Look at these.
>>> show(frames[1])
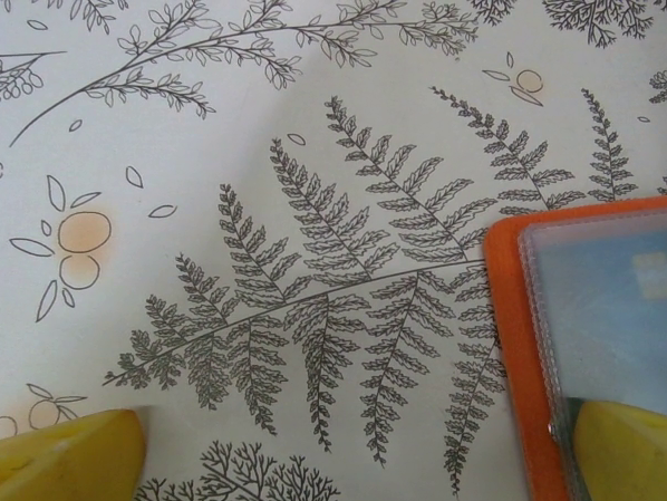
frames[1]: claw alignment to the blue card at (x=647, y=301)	right by 6.8 cm, up by 2.1 cm
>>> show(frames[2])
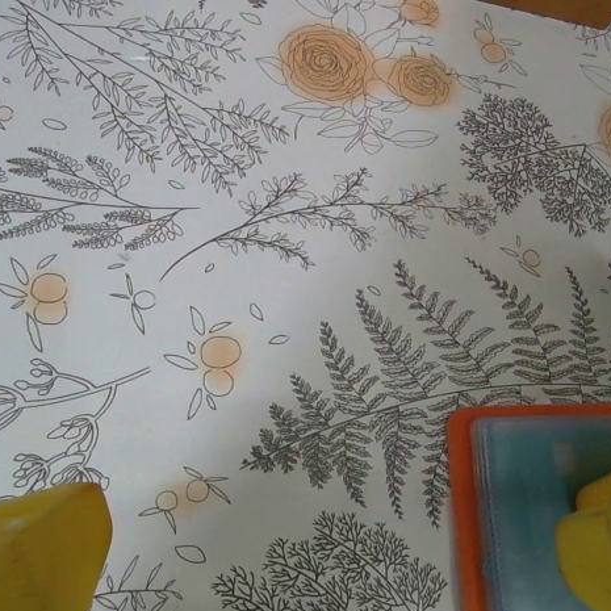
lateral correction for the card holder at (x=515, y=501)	right by 5.2 cm
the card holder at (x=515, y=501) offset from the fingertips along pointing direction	5.3 cm
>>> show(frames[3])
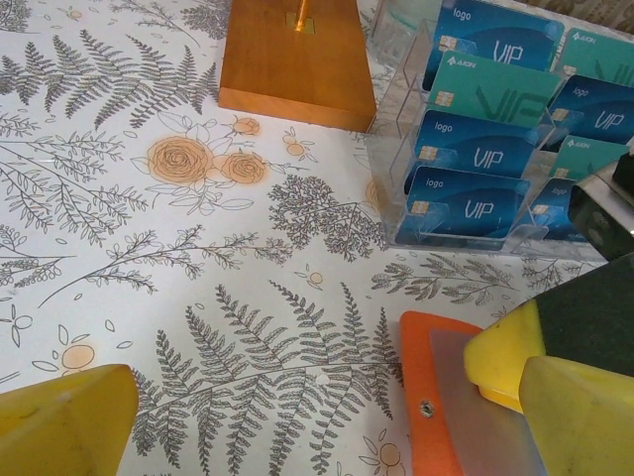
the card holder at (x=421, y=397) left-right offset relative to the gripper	right by 4.8 cm
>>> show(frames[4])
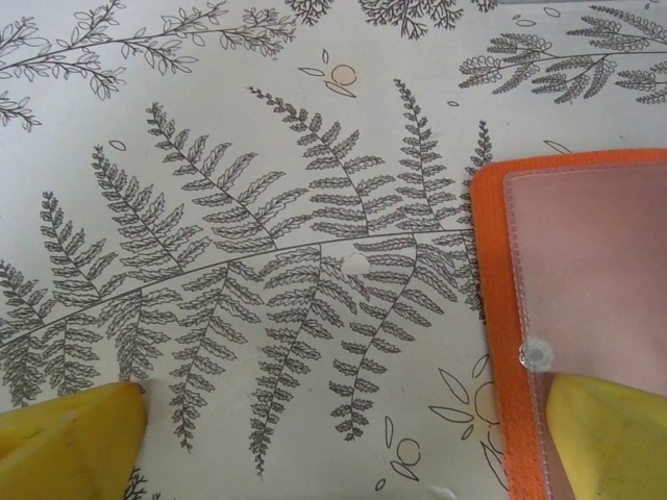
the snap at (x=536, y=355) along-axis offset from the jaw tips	0.9 cm
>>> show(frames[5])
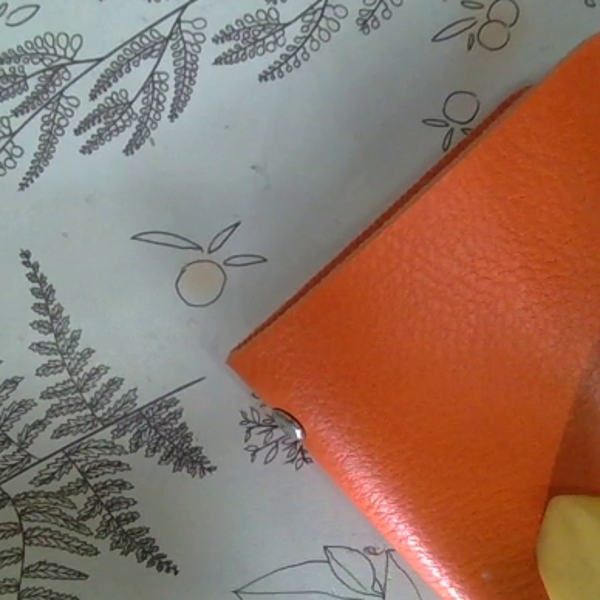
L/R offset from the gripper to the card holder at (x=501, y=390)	right by 3.8 cm
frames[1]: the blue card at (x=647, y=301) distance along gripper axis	1.9 cm
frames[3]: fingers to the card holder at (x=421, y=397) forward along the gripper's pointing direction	6.7 cm
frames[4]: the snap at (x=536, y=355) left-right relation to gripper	right
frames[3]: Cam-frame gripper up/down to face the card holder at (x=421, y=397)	down
